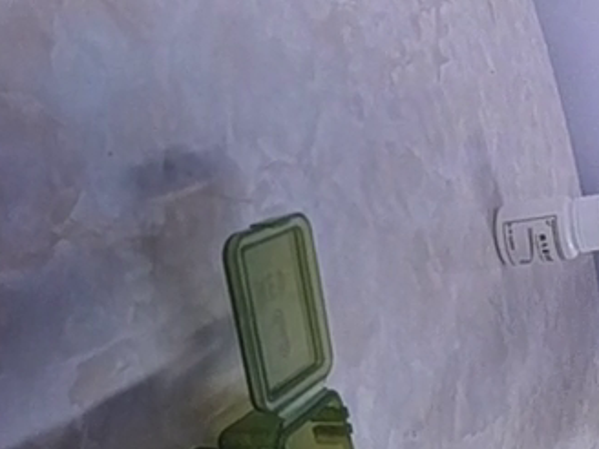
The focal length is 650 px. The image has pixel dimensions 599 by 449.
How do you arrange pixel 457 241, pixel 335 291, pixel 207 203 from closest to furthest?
pixel 207 203, pixel 335 291, pixel 457 241

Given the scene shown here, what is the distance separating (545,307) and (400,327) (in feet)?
0.713

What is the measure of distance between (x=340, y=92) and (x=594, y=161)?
1.728ft

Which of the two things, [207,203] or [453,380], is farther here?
[453,380]

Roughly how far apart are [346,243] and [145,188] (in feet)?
0.277

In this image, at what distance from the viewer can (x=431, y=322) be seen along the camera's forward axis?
0.253 metres

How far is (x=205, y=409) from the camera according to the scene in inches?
5.74

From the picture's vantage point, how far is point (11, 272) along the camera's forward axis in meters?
0.110

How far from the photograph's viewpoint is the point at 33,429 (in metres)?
0.108

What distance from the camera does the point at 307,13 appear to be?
210mm

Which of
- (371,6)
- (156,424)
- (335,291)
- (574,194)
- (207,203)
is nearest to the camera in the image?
(156,424)

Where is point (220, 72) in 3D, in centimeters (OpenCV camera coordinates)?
(-2.1, -4.1, 16.7)

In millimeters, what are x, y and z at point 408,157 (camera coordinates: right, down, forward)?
(44, -27, 258)

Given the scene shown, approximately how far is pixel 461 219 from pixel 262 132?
0.146 metres

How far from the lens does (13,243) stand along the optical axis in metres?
0.111

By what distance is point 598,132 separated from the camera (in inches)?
25.11

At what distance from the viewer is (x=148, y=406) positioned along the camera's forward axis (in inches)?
5.19

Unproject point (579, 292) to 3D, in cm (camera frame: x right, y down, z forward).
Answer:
(24.2, 5.8, 51.9)

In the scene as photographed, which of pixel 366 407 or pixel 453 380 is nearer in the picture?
pixel 366 407

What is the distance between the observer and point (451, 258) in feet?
0.921

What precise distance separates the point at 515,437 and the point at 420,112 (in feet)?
0.612

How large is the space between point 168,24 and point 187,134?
0.029 metres

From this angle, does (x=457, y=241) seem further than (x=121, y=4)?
Yes
